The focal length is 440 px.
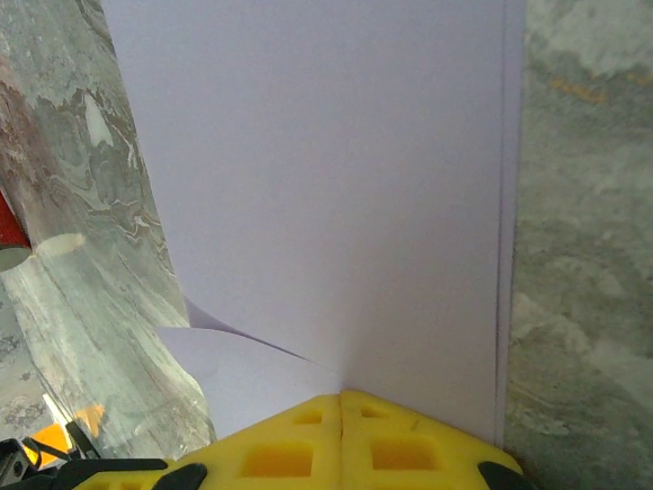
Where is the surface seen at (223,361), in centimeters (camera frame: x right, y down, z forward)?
(-3.0, 3.4, 13.1)

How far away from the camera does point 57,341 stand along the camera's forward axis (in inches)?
15.18

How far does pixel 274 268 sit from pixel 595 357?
0.209ft

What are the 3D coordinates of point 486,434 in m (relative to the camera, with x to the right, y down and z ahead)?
(0.025, 0.030, 0.068)

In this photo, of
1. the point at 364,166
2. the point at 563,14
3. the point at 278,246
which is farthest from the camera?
the point at 278,246

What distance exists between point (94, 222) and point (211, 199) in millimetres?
110

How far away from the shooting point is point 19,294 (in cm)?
48.4

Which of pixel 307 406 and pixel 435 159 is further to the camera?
pixel 307 406

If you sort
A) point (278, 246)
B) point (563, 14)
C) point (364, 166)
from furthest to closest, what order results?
1. point (278, 246)
2. point (364, 166)
3. point (563, 14)

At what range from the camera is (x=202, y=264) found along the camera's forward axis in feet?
0.41

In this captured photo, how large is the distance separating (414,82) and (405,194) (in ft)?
0.05

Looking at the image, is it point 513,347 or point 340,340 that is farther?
point 340,340

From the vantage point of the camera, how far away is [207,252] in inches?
4.68

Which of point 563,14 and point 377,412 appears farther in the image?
point 377,412

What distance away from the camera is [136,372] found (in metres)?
0.22

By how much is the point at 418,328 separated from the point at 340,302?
0.059 ft

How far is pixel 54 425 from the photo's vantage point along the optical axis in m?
0.61

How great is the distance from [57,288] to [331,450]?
302mm

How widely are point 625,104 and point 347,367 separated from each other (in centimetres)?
6.6

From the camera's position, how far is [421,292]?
0.227 ft

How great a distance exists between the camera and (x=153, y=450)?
246 mm

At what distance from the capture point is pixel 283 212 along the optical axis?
0.291 feet

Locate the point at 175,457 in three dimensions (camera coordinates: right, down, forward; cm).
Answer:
(-7.5, 10.6, 21.8)
